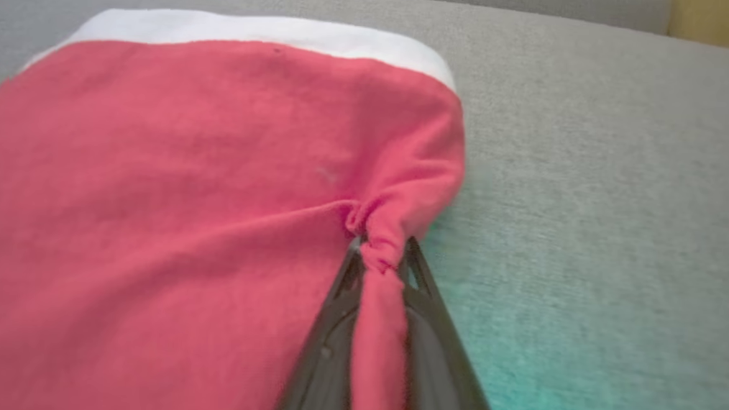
closest between the point at <728, 134> and the point at <631, 59> ... The point at <728, 134>.
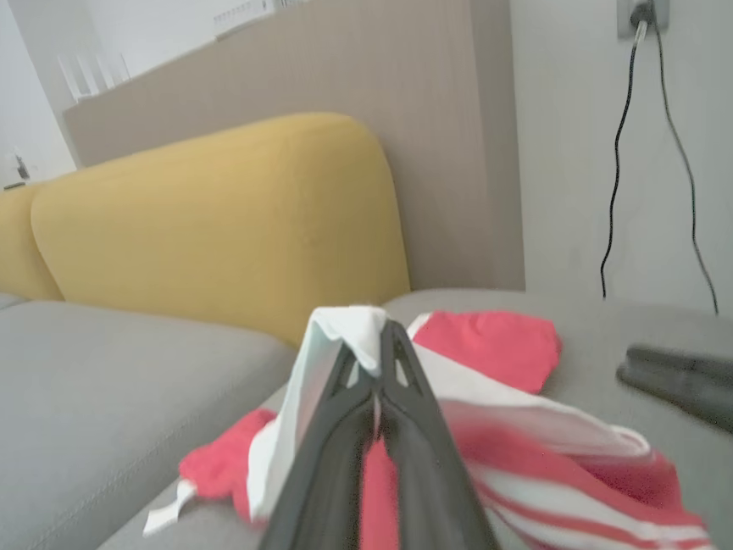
closest between the point at <696, 375> and the yellow padded backrest at pixel <216, 218> ... The point at <696, 375>.
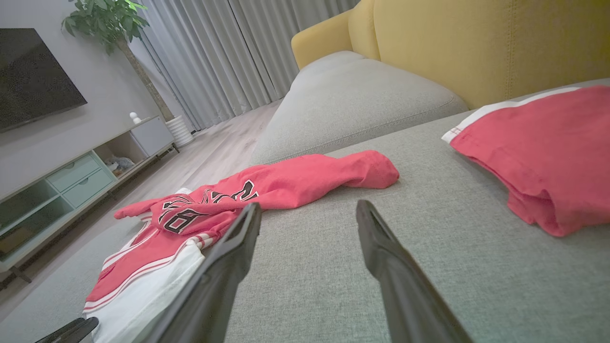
closest between the point at <123, 45> and the cabinet at pixel <72, 176> ... The cabinet at pixel <72, 176>.
